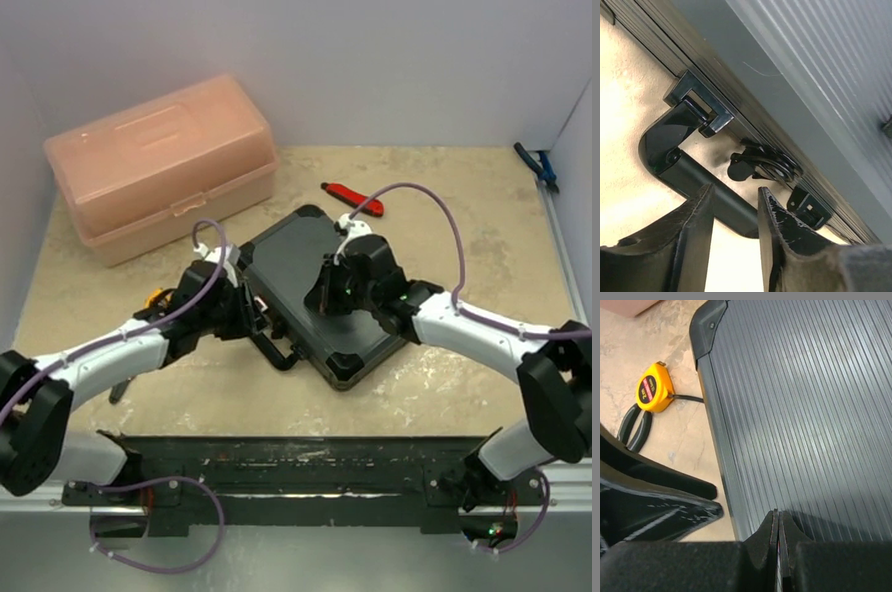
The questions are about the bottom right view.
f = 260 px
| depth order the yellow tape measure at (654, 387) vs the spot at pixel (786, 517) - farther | the yellow tape measure at (654, 387) |
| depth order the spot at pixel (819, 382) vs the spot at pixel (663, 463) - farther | the spot at pixel (663, 463) |
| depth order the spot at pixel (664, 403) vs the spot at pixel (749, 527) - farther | the spot at pixel (664, 403) |
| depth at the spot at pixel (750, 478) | 168 mm |
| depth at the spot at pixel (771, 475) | 159 mm |
